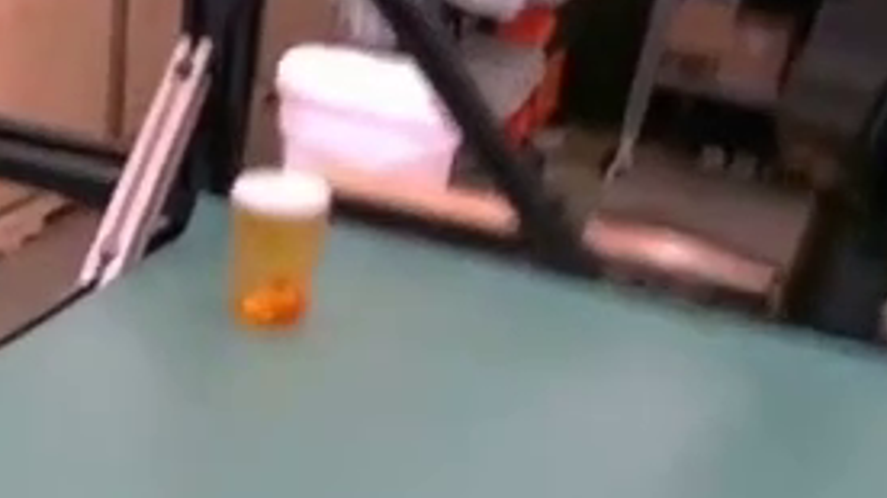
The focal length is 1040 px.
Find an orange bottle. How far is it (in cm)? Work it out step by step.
Position in the image: (277, 245)
Edge pixels: (279, 168), (279, 326)
Size in pixels = 326 − 168 = 158 px
Real size ≈ 7.5 cm
Depth = focal length × real size / size in pixels = 1040 × 7.5 / 158 = 49.4 cm
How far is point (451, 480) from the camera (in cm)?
39.7
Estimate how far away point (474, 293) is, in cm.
56.0
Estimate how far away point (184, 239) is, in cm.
58.2
